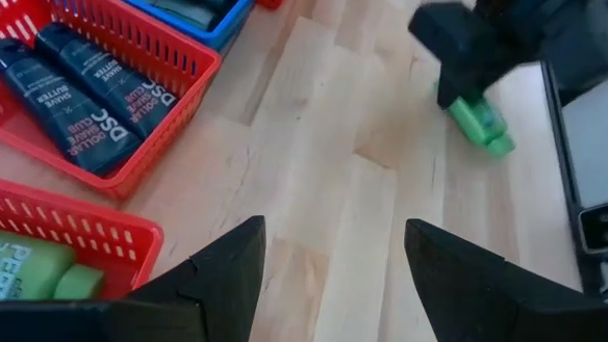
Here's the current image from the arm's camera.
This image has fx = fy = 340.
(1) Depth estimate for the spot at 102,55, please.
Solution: Maybe 25.3 cm.
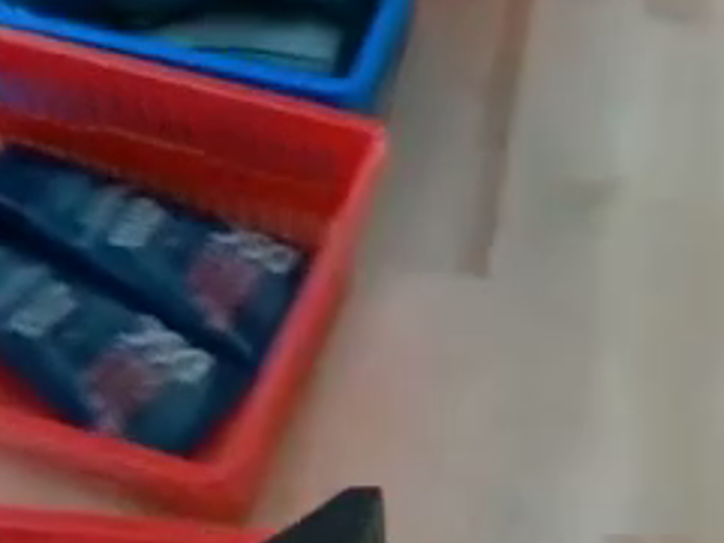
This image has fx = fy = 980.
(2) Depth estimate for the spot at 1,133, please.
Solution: Maybe 35.0 cm.
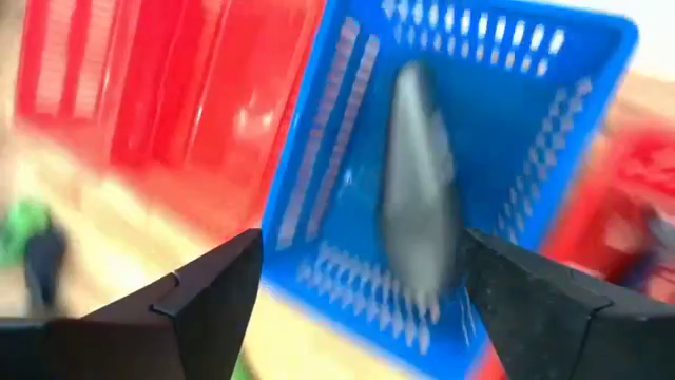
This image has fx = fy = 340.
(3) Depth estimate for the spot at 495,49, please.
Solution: Maybe 15.3 cm.
